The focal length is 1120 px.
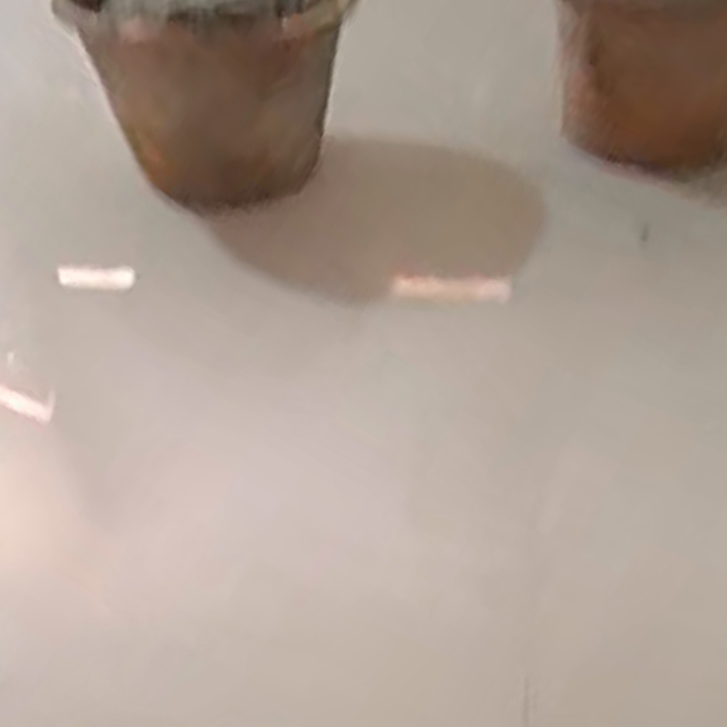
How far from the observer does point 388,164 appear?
1.293 metres

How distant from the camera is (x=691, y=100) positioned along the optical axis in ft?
3.624

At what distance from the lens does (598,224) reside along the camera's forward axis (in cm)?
114.6

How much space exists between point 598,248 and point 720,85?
0.182 metres

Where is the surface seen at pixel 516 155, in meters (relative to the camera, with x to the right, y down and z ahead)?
(0.155, -0.206, 1.203)

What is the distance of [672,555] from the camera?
1.409 meters

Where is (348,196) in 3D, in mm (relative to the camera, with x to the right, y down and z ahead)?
(-18, -190, 1366)

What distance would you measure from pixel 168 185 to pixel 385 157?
0.244 meters

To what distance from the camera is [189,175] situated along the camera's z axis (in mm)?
1183

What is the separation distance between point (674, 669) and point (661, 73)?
0.769 meters

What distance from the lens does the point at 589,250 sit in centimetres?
116.6

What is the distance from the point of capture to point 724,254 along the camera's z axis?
3.675 feet

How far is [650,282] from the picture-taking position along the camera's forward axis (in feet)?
3.819

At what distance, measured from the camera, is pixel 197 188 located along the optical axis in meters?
1.186

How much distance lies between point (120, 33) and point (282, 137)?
0.177 metres

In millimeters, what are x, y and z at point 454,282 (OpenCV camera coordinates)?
(102, -87, 1310)
